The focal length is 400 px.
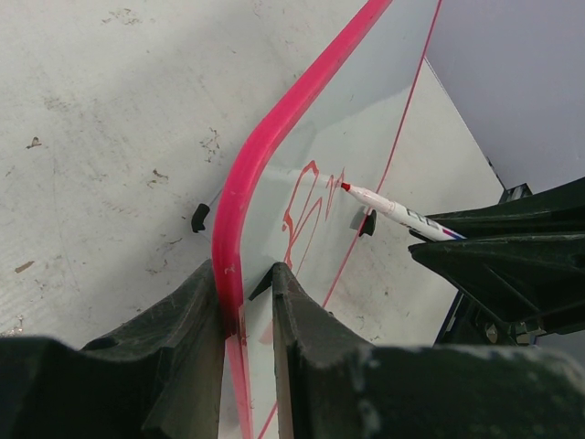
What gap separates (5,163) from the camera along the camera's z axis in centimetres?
25.7

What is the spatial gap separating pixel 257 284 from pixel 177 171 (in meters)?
0.237

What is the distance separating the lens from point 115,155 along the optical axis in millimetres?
310

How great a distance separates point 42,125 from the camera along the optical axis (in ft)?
0.921

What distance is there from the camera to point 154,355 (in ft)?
0.198

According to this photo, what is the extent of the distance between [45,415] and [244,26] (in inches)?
19.09

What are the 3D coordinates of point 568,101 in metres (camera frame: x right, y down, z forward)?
(0.478, -0.206, 0.725)

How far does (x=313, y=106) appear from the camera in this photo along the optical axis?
4.83 inches

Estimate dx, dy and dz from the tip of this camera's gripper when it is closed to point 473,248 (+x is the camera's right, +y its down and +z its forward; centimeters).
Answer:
(11.9, -0.2, 8.2)

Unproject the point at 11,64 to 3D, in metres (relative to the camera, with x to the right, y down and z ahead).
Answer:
(-0.211, -0.116, 0.279)

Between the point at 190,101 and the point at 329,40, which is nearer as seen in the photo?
the point at 190,101

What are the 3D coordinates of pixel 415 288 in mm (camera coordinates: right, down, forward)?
(156, 88, 518)

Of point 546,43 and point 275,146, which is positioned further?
point 546,43

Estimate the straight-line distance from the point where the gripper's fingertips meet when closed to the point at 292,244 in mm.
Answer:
22

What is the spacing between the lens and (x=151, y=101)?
0.346 meters

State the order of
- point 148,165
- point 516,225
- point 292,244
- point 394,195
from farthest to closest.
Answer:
point 394,195 → point 148,165 → point 516,225 → point 292,244

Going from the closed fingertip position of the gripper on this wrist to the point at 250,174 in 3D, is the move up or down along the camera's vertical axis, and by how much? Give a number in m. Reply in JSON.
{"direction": "up", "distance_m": 0.030}

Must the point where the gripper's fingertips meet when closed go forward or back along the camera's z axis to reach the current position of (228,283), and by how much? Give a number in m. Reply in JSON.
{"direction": "back", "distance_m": 0.038}

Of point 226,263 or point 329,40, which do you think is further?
point 329,40

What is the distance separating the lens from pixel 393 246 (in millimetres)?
513

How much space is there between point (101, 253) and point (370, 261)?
1.004ft

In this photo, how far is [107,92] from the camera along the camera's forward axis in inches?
12.64

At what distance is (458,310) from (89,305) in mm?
482

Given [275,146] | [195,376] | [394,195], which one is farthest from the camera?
[394,195]

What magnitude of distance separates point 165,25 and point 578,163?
75.8cm

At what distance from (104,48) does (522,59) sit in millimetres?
703

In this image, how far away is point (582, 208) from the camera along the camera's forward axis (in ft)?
0.748
